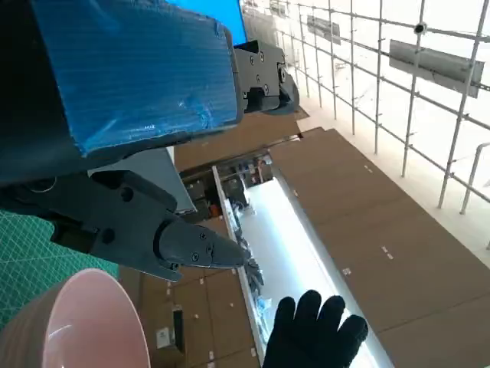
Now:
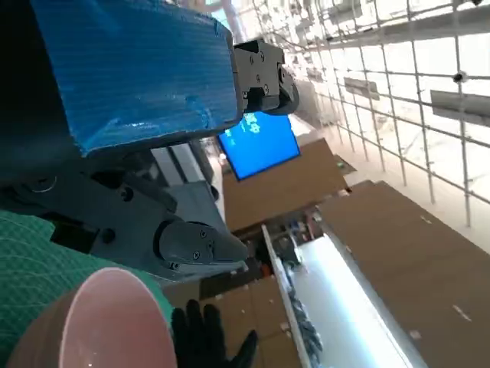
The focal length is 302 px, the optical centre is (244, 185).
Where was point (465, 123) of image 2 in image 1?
[417, 78]
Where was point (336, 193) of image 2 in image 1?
[288, 138]
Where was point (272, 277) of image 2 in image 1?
[220, 217]
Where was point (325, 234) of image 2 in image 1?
[274, 178]
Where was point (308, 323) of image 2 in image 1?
[252, 261]
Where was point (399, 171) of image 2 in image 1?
[349, 120]
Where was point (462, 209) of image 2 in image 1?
[400, 161]
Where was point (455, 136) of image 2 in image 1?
[406, 90]
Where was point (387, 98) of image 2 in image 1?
[348, 43]
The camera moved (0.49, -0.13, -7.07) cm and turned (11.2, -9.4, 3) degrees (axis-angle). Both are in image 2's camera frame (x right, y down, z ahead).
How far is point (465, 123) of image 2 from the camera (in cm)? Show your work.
In image 1: (417, 78)
Lens distortion: small
Corrected for the turn = (417, 78) rotated by (-11.2, 9.4, -3) degrees = (473, 122)
Shift in x = 473 - 465 = 8 px, too small to triangulate
Depth by eye: about 272.3 cm
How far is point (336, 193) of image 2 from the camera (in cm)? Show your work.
In image 1: (288, 138)
Lens distortion: small
Corrected for the turn = (288, 138) rotated by (-11.2, 9.4, -3) degrees = (339, 193)
Shift in x = 339 - 336 = 3 px, too small to triangulate
Depth by eye: about 376.5 cm
